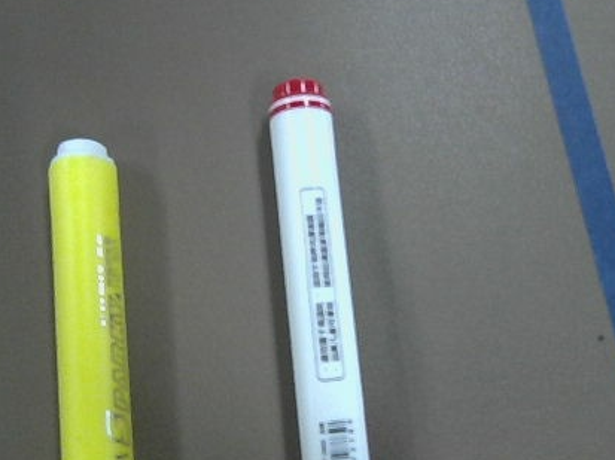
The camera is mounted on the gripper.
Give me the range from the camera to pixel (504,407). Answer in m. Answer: About 0.168 m from the camera.
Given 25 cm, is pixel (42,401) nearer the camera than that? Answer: yes
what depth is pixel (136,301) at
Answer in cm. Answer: It's about 16.8 cm away.
